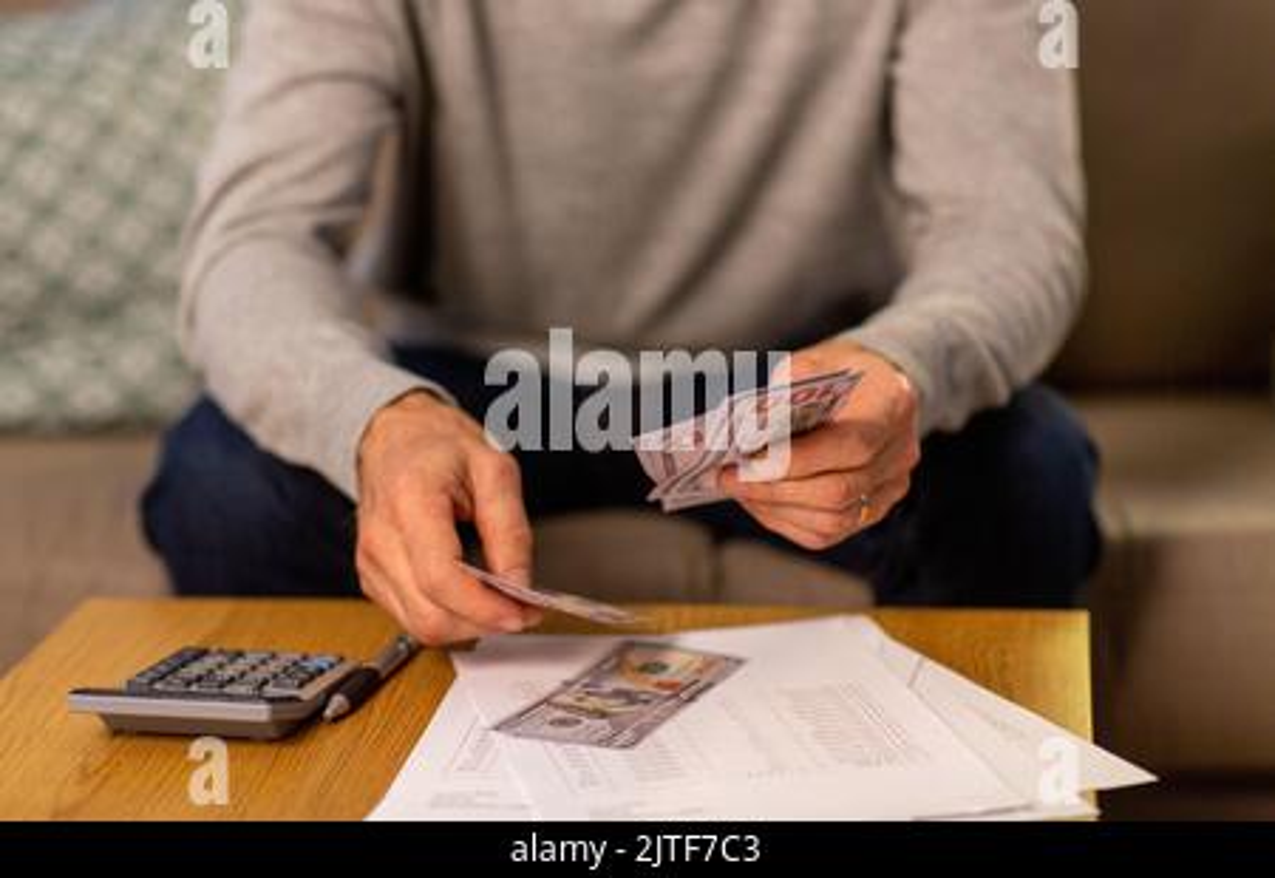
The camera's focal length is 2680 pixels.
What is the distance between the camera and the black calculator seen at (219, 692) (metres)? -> 1.31 meters
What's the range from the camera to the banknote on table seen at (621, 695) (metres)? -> 1.36 meters
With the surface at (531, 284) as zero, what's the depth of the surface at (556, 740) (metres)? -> -0.59 meters
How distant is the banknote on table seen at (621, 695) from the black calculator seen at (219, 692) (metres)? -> 0.20 meters
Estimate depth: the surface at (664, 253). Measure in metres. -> 1.85 meters
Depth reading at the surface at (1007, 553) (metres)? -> 1.66 meters
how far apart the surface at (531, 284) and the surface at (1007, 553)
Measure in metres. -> 0.41 meters
